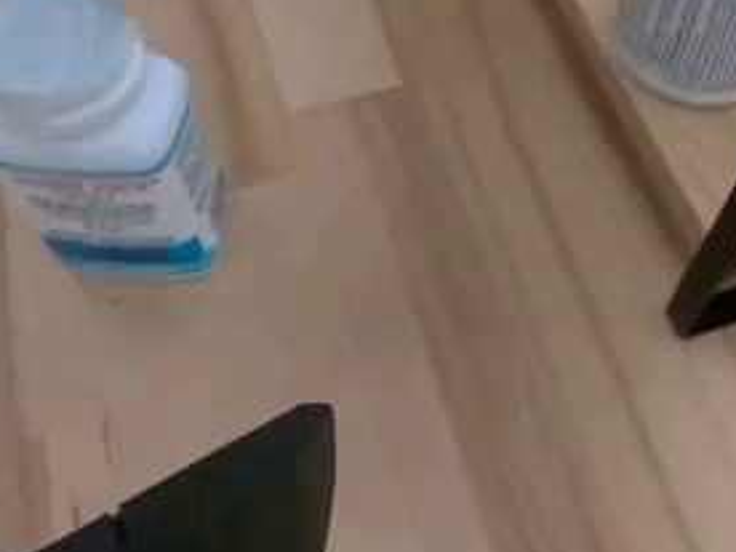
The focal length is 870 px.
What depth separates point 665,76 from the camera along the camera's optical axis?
0.766 feet

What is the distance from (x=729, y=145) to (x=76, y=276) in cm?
19.7

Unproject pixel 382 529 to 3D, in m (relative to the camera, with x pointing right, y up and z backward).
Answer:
(0.005, -0.067, -0.229)

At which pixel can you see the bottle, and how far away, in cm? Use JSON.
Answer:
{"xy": [84, 121], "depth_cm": 21.5}

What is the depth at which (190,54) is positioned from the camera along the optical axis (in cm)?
32.2

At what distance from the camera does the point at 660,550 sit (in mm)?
219

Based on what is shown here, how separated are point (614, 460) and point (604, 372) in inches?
1.05

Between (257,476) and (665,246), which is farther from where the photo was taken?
(665,246)

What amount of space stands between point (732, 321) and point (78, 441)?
191mm

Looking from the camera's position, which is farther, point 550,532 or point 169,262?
point 169,262

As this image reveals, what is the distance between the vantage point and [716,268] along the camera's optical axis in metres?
0.215

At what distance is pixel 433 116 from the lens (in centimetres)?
29.9

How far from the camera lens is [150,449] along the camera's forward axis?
247 mm

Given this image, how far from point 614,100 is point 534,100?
0.052 metres

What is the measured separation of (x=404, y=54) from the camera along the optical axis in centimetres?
31.4

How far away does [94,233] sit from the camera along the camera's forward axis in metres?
0.256

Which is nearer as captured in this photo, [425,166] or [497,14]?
[425,166]

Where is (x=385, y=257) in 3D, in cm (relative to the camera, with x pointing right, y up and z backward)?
(0.7, 0.6, -27.2)
